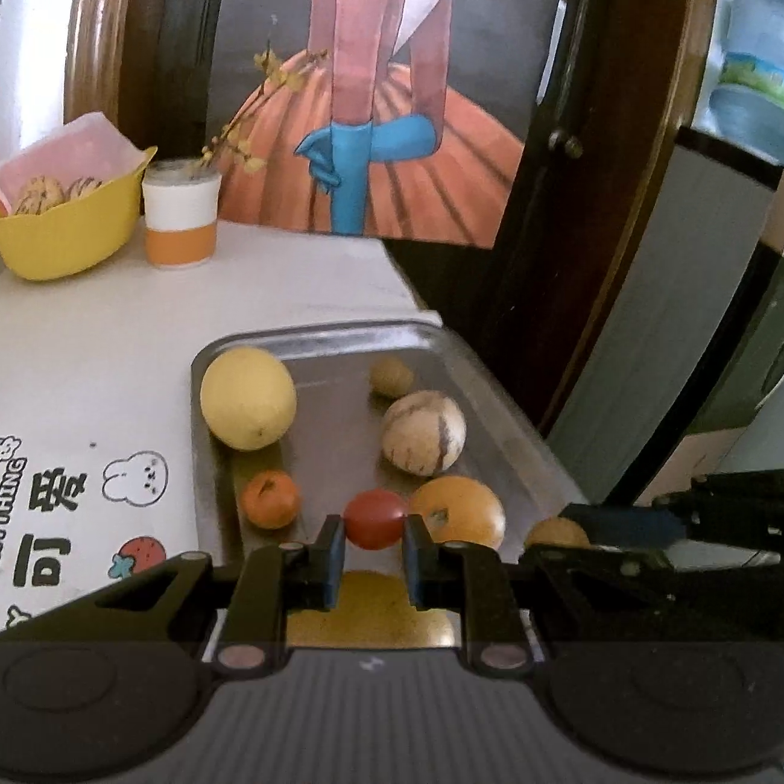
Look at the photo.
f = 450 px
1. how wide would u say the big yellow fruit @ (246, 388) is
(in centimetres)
5.2cm or so.
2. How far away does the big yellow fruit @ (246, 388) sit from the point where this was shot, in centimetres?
It's about 22.4cm away.
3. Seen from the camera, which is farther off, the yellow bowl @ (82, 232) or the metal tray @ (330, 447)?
The yellow bowl is deeper.
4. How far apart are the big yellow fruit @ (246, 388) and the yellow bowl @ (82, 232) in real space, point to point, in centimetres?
approx 28.5cm
